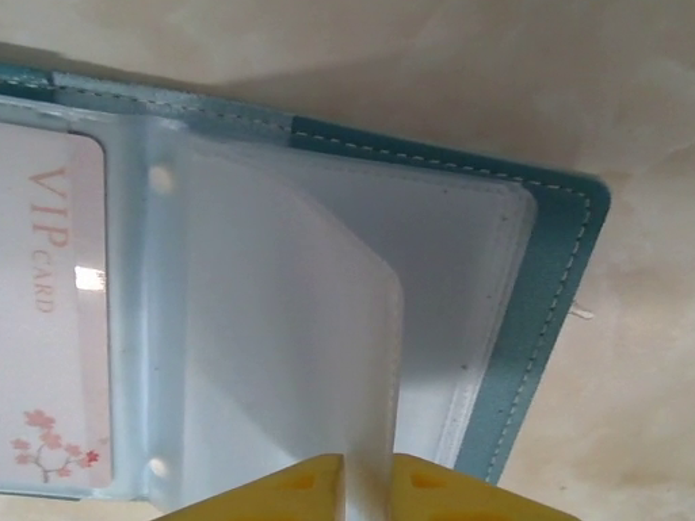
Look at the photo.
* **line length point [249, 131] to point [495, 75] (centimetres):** 4.6
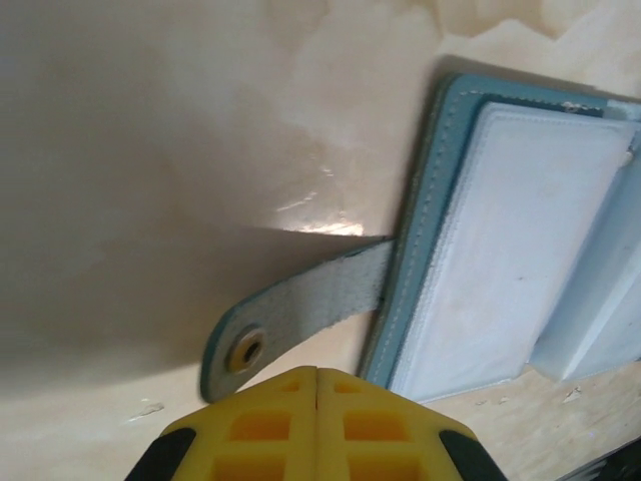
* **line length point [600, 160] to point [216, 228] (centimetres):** 10.6
